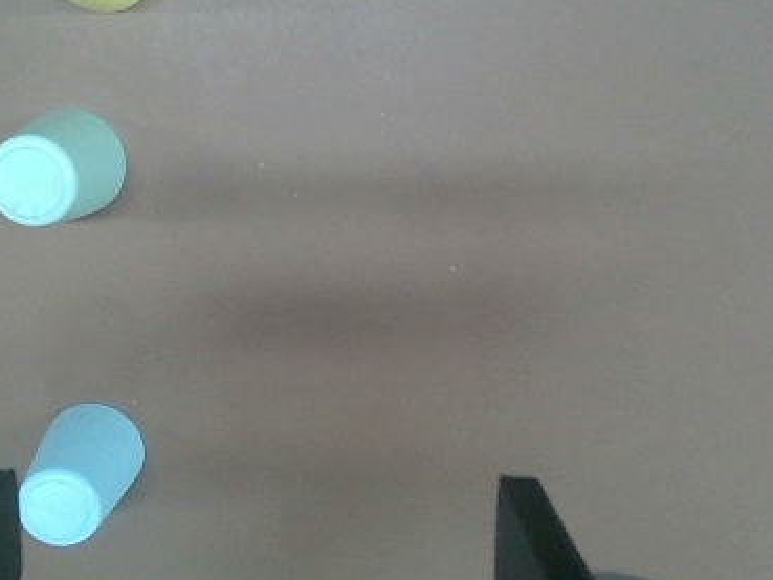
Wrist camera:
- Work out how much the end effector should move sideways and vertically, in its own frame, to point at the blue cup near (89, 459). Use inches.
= 5.6 left; 6.2 down
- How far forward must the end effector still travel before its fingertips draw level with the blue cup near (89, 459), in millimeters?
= 366
